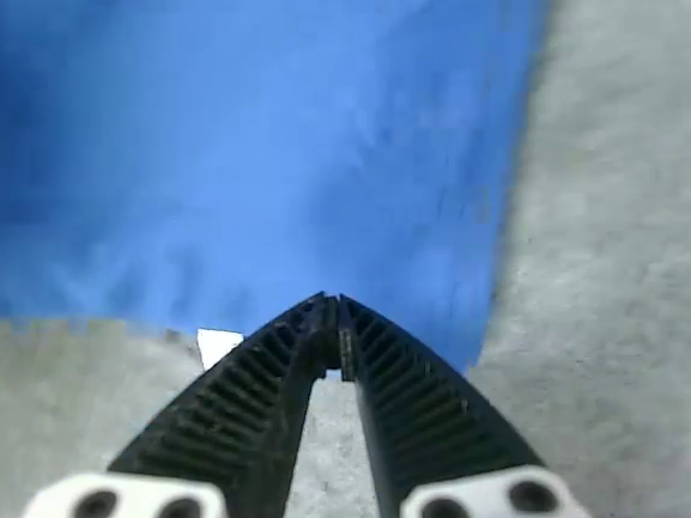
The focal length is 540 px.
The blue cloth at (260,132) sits 16.0 cm from the camera.
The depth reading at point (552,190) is 16.2 cm.
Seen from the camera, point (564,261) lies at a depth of 17.1 cm.
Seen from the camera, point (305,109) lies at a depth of 15.7 cm.
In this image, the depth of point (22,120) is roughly 16.5 cm.
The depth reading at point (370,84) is 15.3 cm.
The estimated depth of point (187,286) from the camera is 18.4 cm.
